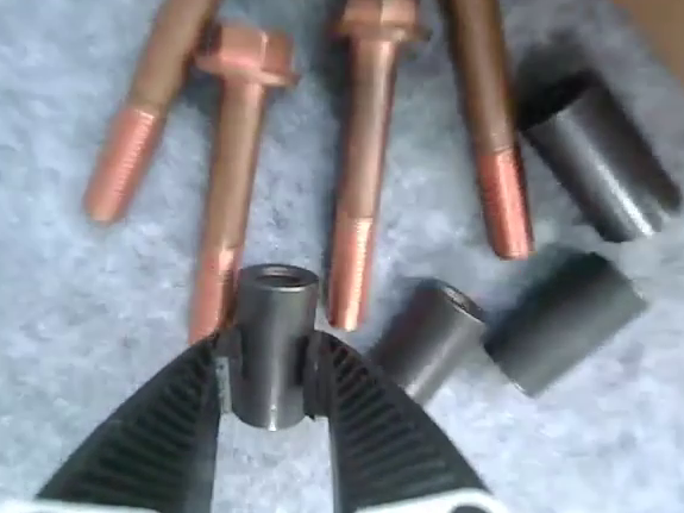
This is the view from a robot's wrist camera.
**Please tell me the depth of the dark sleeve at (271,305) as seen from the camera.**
About 10.8 cm.

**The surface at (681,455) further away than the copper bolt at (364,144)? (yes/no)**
Yes.

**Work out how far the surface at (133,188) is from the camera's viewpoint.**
About 11.8 cm.

